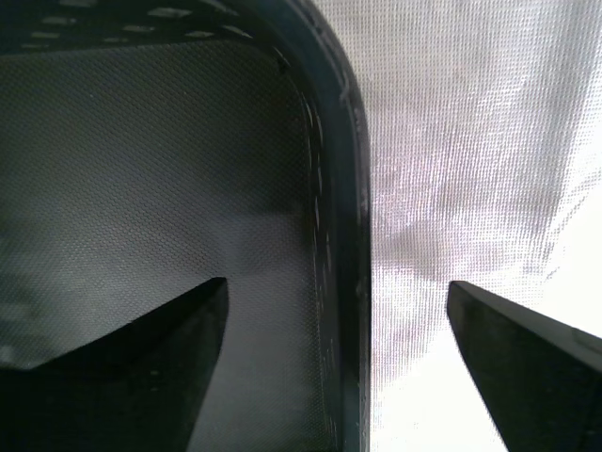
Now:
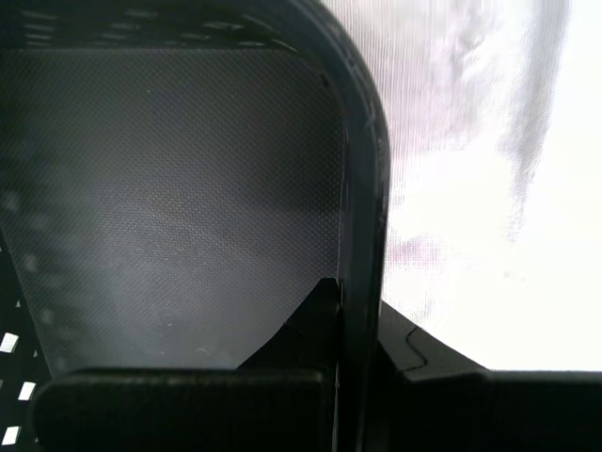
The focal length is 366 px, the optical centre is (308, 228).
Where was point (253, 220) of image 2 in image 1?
[185, 224]
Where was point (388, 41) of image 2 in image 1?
out of view
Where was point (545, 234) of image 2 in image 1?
[581, 218]
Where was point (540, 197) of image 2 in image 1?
[577, 168]
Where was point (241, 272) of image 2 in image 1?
[179, 292]
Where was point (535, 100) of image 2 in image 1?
[579, 27]
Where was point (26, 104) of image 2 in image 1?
out of view
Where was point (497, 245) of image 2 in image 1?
[517, 236]
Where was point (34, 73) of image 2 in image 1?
out of view
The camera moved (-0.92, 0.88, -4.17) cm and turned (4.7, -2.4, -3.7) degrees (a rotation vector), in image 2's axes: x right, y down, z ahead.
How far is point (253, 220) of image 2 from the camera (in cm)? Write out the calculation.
In image 1: (185, 224)
Lens distortion: small
Corrected for the turn = (185, 224) rotated by (-4.7, 2.4, 3.7) degrees = (201, 247)
Shift in x = 201 - 253 = -52 px
Pixels from centre = 201 - 308 = -107 px
Depth = (focal length * move right - pixels from centre * move ahead) / shift = (366 * (-0.92) - (-107) * (-4.17)) / (-52) = (-336.72 - 446.19) / (-52) = -782.91 / (-52) = 15.1 cm
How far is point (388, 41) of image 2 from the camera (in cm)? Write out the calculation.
In image 1: out of view, so can't triangulate
Depth by eye: about 13.0 cm
